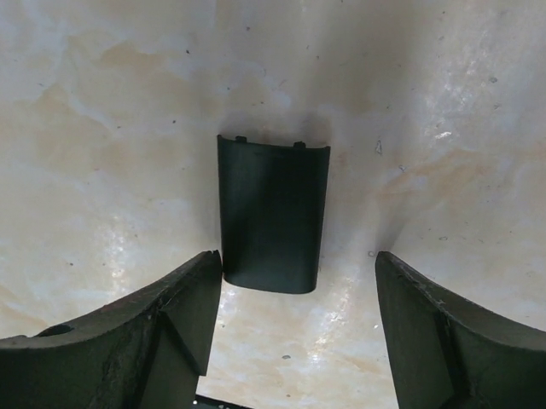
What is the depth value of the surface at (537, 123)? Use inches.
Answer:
4.4 in
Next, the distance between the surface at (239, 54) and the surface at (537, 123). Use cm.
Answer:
9.8 cm
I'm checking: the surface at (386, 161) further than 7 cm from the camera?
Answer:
yes
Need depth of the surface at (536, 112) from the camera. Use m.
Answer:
0.110 m
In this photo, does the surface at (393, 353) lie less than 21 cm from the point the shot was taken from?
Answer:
yes
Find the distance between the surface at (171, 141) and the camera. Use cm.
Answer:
13.6 cm
